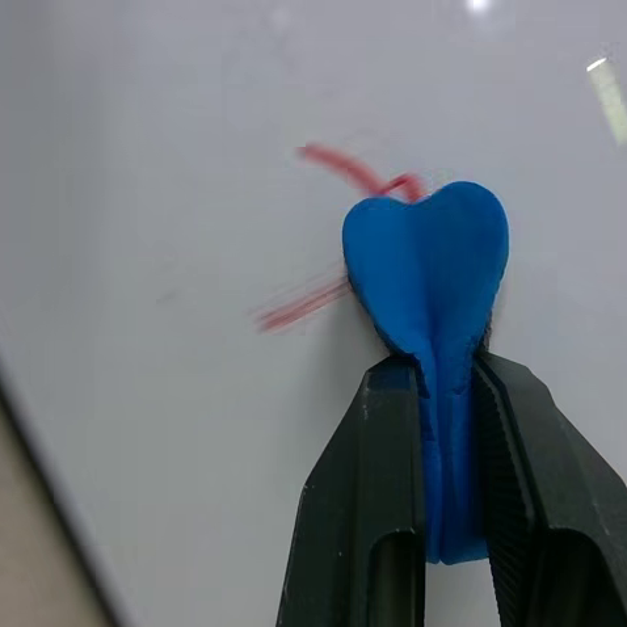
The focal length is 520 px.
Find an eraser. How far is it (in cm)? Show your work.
Pixel: (428, 276)
Edge pixels: (419, 200), (479, 558)
Apparent span = sqrt((479 - 419)**2 + (558 - 200)**2) = 363 px
True span ~ 6.8 cm
Depth = focal length * true span / apparent span = 520 * 6.8 / 363 = 9.7 cm
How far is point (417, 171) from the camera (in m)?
0.124
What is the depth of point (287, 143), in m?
0.122
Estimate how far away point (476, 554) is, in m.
0.082
